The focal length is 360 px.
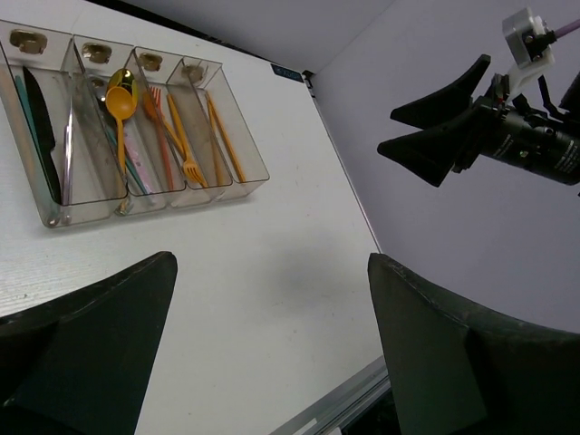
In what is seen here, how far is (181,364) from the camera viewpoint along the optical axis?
0.427 m

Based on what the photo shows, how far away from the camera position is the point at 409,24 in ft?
2.611

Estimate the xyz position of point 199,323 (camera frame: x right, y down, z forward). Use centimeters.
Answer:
(-10.9, 13.3, 46.4)

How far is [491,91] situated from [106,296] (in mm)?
390

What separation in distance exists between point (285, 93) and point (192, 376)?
0.645 metres

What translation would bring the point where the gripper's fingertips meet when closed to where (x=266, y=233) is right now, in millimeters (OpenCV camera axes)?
(-22, 4, 459)

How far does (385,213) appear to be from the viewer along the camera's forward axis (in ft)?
2.891

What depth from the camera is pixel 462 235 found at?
0.764 meters

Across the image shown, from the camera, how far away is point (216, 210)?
0.558 meters

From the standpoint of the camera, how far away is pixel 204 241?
52.0 cm

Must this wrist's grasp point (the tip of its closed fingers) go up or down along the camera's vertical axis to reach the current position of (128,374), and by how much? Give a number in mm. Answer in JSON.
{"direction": "down", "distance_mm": 30}

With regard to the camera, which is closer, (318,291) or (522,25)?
(522,25)

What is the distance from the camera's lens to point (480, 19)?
2.297 ft

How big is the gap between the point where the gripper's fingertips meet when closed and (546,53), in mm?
330

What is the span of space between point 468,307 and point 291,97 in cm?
82.0

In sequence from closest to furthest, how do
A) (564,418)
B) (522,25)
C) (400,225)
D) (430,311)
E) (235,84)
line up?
(564,418) → (430,311) → (522,25) → (235,84) → (400,225)

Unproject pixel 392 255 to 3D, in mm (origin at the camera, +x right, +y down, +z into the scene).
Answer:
(271, 84, 878)

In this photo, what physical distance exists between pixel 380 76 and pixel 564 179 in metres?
0.577

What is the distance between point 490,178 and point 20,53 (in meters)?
0.807

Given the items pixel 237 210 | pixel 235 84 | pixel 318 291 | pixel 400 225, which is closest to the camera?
pixel 237 210

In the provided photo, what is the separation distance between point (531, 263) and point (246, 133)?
595 mm

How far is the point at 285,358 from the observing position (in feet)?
1.734

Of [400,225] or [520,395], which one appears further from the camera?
[400,225]

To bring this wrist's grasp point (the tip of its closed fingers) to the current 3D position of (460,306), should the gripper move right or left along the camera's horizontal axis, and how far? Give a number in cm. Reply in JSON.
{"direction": "right", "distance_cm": 5.0}

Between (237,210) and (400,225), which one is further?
(400,225)

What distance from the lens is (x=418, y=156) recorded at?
0.387 m

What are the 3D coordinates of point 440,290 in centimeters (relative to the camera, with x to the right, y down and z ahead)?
(4.5, 2.0, 10.0)
